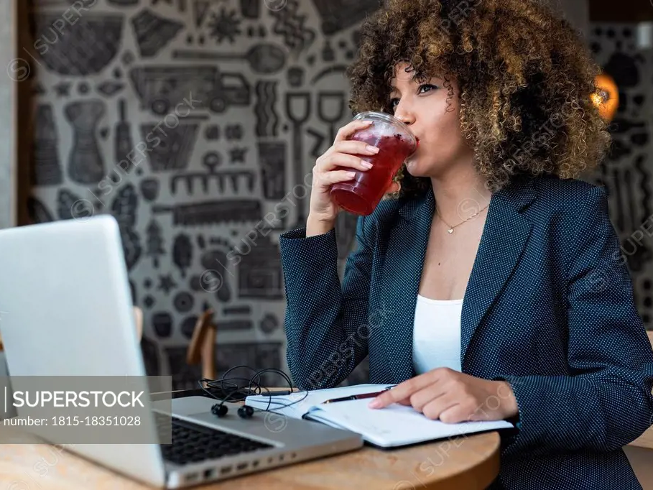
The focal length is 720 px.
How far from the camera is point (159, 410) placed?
1.03m

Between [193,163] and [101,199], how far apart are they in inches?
20.9

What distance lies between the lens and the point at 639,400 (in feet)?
3.74

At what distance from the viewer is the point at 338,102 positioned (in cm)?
416

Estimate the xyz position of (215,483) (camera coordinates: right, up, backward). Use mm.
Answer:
(-114, -244, -742)

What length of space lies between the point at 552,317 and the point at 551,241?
0.14 meters

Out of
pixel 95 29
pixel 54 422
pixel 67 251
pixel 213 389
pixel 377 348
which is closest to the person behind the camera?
pixel 67 251

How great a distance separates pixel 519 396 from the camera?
1070 mm

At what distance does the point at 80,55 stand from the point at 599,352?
3437 mm

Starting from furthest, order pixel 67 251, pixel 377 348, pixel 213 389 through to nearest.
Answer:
pixel 377 348 > pixel 213 389 > pixel 67 251

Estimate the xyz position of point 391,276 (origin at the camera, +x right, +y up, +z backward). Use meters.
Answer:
(0.13, -0.07, -1.51)

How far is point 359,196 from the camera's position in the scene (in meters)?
1.31

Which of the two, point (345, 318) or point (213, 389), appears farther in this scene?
point (345, 318)

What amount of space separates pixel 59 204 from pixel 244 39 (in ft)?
4.47

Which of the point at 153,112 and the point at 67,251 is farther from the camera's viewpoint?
the point at 153,112

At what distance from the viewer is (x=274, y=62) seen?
411 centimetres

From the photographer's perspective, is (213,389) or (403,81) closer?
(213,389)

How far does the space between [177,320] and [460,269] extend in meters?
2.79

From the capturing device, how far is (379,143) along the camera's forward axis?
127cm

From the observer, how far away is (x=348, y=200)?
1341mm

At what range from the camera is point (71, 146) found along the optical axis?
3.89 meters

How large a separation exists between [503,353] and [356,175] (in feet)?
1.34

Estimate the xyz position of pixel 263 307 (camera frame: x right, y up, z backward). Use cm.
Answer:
(-36, -35, -407)
